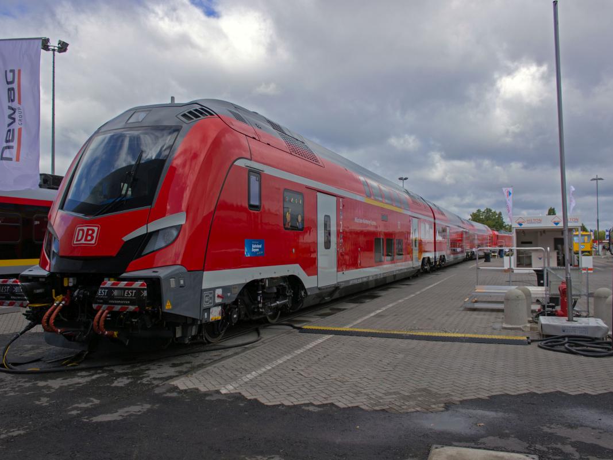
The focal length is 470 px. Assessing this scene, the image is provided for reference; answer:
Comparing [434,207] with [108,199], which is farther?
[434,207]

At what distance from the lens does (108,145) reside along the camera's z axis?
6696 mm

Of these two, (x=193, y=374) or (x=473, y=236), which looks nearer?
(x=193, y=374)

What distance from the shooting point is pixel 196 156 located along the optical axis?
6331mm

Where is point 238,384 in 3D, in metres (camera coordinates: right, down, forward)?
(-0.80, 1.81, 5.47)

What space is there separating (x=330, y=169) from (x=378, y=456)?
802cm

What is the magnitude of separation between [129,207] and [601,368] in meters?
6.47

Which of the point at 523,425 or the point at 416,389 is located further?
the point at 416,389

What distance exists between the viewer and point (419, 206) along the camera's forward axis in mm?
20868

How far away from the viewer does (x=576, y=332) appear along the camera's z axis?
744cm

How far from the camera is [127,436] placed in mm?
4034

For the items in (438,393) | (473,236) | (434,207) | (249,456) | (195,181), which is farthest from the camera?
(473,236)

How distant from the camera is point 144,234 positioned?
5931 mm

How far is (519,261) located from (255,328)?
41.1ft

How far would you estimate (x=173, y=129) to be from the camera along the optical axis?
21.5 feet

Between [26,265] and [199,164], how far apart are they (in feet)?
32.8

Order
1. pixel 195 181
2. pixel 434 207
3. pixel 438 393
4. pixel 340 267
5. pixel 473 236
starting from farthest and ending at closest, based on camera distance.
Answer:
1. pixel 473 236
2. pixel 434 207
3. pixel 340 267
4. pixel 195 181
5. pixel 438 393

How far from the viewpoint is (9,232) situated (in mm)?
13081

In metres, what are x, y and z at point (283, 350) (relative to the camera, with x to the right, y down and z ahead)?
(-0.35, 1.83, 7.15)

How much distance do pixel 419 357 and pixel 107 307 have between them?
425 cm

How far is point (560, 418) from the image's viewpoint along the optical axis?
175 inches

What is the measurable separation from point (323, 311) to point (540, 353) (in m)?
5.31
